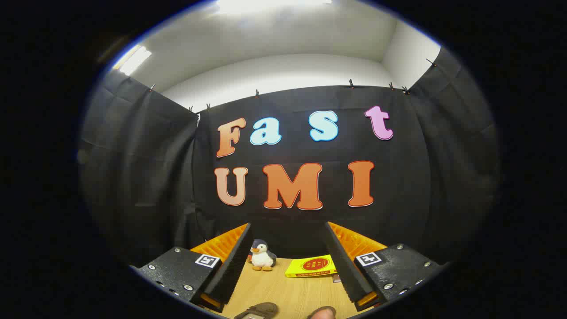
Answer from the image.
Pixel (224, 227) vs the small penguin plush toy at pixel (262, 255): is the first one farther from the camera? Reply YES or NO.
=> YES.
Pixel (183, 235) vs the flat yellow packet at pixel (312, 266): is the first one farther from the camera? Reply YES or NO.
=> YES.
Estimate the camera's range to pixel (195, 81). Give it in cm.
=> Depth: 165.4 centimeters.
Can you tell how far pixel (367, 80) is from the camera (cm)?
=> It's 102.0 centimeters away.
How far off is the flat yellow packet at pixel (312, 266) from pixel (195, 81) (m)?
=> 2.946 meters or so.
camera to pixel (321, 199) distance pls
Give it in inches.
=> I'd say 32.3 inches.
